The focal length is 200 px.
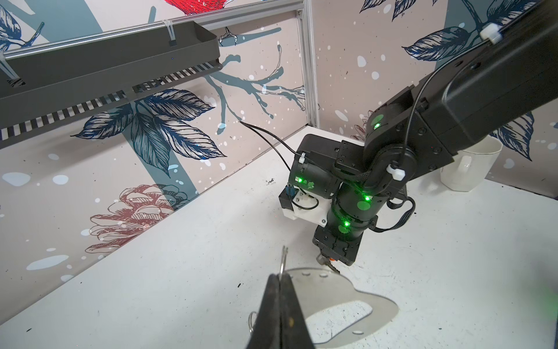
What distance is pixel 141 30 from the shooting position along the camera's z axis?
0.41 meters

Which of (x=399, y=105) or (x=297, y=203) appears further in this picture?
(x=297, y=203)

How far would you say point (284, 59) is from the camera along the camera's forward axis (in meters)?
0.73

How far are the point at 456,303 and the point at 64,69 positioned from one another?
2.551ft

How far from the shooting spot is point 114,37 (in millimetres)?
391

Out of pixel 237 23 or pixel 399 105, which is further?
pixel 237 23

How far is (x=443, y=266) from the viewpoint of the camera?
0.35m

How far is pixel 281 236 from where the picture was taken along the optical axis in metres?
0.46

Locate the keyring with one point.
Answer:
(250, 322)

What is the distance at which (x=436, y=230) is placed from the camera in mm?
403

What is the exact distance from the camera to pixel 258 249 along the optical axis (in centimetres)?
44.9

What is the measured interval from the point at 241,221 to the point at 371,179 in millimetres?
392

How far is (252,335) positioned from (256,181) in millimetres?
582

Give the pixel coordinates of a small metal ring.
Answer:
(283, 259)

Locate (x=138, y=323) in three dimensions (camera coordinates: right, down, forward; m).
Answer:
(-0.268, 0.275, 0.376)

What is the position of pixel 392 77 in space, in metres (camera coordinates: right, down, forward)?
(0.339, -0.256, 0.577)

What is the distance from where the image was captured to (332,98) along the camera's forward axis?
78.5cm

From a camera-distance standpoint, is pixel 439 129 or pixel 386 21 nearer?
pixel 439 129

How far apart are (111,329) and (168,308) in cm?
10.9

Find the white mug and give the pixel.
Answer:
(471, 163)
